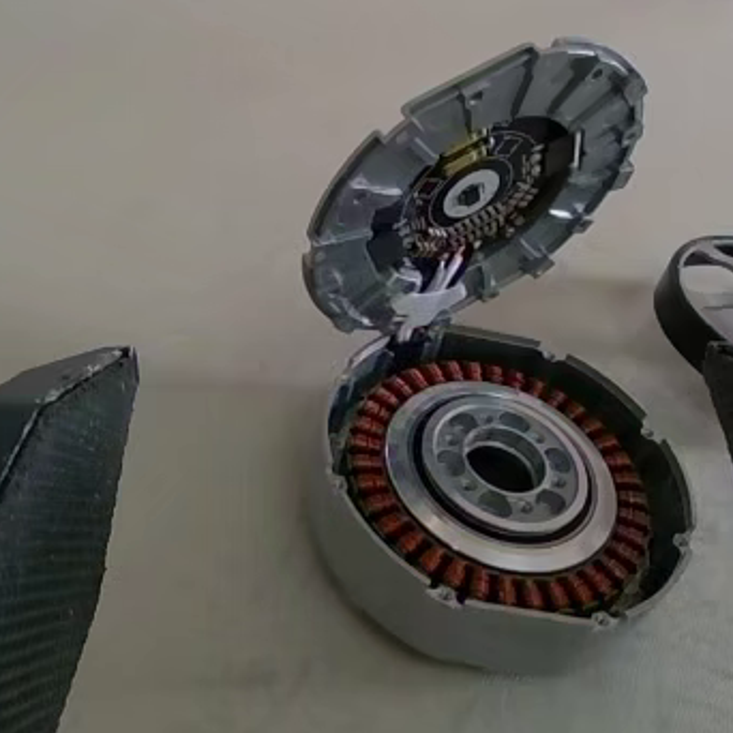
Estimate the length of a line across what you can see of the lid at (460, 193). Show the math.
True size ≈ 8.1 cm
Edges: (306, 271), (639, 104)
Apparent size = sqrt((639 - 306)^2 + (271 - 104)^2) = 373 px
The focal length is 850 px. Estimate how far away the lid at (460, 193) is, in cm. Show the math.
Depth = focal length * true size / apparent size = 850 * 8.1 / 373 = 18.5 cm
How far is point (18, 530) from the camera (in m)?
0.068
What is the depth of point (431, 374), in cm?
22.8
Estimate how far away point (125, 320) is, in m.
0.250
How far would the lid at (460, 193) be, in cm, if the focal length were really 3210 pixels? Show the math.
Depth = focal length * true size / apparent size = 3210 * 8.1 / 373 = 69.7 cm
